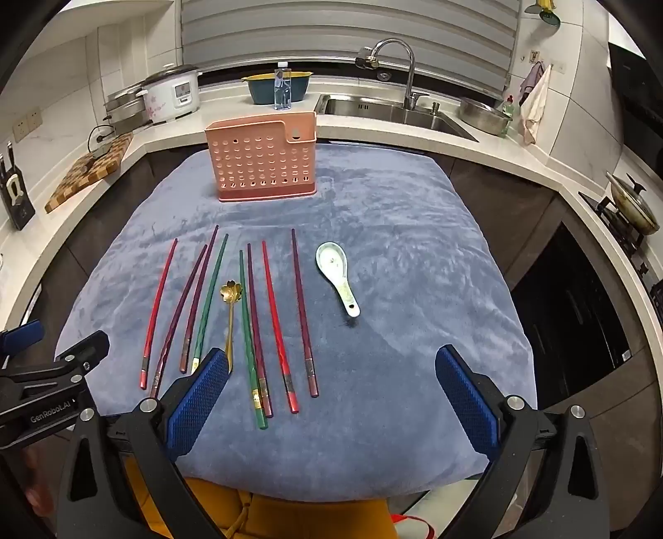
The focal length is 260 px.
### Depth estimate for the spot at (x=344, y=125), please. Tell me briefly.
About 62.0 cm.

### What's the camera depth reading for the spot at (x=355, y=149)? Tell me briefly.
I'd estimate 60.9 cm.

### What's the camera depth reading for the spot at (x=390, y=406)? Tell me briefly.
It's roughly 22.5 cm from the lens.

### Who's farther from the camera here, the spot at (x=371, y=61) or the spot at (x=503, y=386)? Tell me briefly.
It would be the spot at (x=371, y=61).

